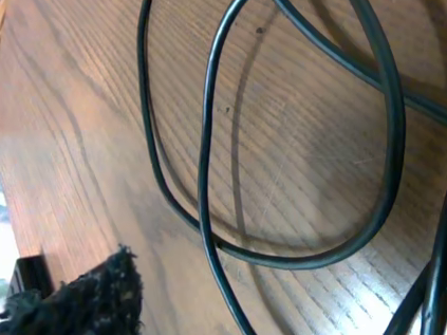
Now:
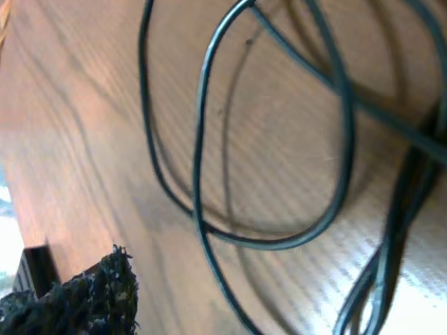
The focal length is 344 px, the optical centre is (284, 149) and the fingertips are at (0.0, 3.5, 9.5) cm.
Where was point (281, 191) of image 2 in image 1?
[299, 199]
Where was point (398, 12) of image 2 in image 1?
out of view
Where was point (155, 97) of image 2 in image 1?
[156, 95]
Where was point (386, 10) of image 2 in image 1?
out of view
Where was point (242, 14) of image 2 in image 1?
out of view
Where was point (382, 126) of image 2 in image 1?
[425, 122]
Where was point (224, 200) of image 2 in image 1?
[234, 209]
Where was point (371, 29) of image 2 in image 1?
[409, 8]
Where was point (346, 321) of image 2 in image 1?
out of view
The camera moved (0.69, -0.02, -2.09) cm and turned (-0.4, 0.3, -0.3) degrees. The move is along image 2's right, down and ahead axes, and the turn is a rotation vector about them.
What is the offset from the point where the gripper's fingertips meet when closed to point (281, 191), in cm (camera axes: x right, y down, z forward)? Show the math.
Match in image 1: (299, 199)
Lens distortion: small
Without the rotation = (299, 199) rotated by (0.4, -0.3, 0.3) degrees = (297, 197)
Disparity in x = 297 - 281 = 16 px
Pixels from centre = 297 - 284 = 13 px
Depth = (focal length × move right - pixels from centre × move ahead) / disparity = (344 × 0.69 - 13 × (-2.09)) / 16 = (237.36 - (-27.17)) / 16 = 264.53 / 16 = 16.5 cm
Right of the camera = (x - centre x) × depth / focal length = (281 - 284) × 16.5 / 344 = -0.1 cm
Down from the camera = (y - centre y) × depth / focal length = (191 - 149) × 16.5 / 344 = 2.0 cm
From the fingertips = (right, down, depth) - fingertips = (-0.1, 2.0, 16.5) - (0.0, 3.5, 9.5) = (-0.1, -1.5, 7.0) cm
Between the fingers? no
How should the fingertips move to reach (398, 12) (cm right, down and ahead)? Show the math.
Match in image 1: out of view, so can't triangulate
Depth by eye ≈ 12.4 cm
Right of the camera = (x - centre x) × depth / focal length = (398 - 284) × 12.4 / 344 = 4.1 cm
Down from the camera = (y - centre y) × depth / focal length = (12 - 149) × 12.4 / 344 = -4.9 cm
From the fingertips = (right, down, depth) - fingertips = (4.1, -4.9, 12.4) - (0.0, 3.5, 9.5) = (4.1, -8.4, 2.9) cm
Between the fingers? no
